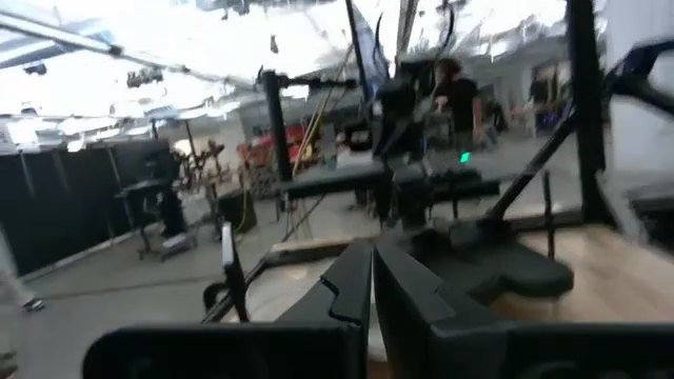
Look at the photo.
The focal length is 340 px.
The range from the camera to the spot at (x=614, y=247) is 0.596 metres.
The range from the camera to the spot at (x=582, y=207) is 0.710 metres.
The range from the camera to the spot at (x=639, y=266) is 0.530 metres.
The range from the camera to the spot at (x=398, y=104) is 0.521 metres.
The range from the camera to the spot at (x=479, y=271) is 0.455 metres.
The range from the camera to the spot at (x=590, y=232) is 0.663 metres.
